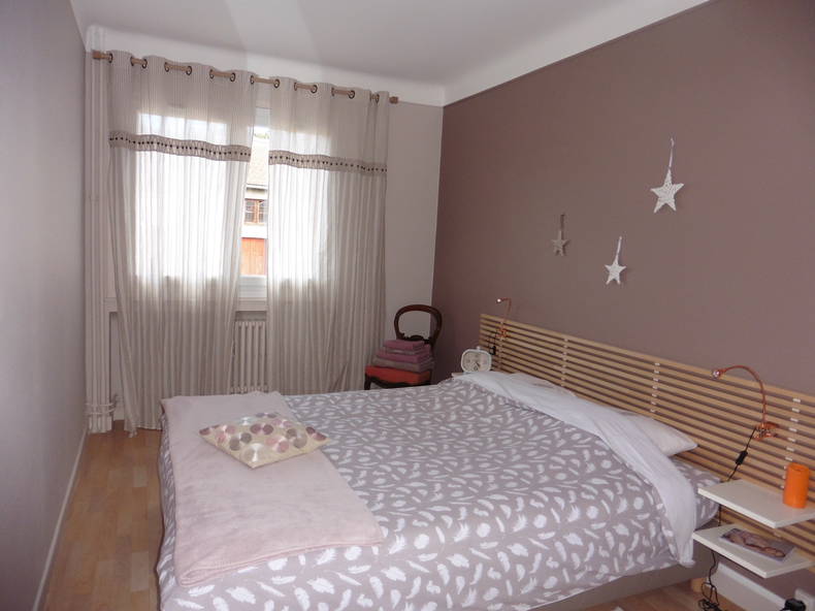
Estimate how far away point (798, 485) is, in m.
1.992
